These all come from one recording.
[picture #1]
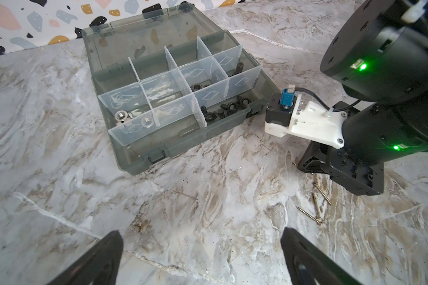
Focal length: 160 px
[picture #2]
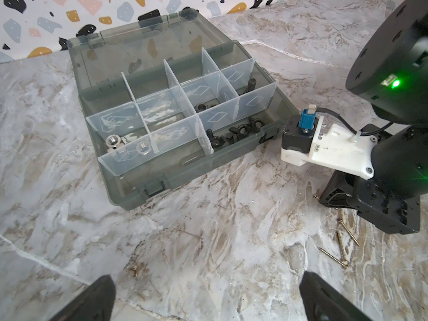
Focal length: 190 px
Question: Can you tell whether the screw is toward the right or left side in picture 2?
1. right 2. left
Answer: 1

